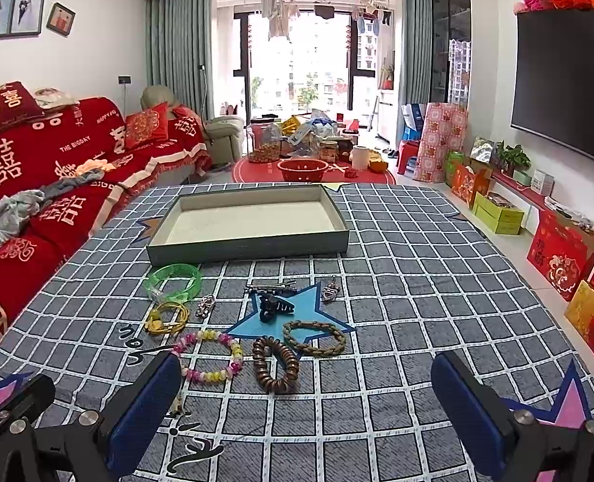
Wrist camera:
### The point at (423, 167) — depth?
253.3 cm

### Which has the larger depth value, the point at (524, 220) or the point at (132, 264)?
the point at (524, 220)

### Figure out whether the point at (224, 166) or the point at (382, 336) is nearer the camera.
the point at (382, 336)

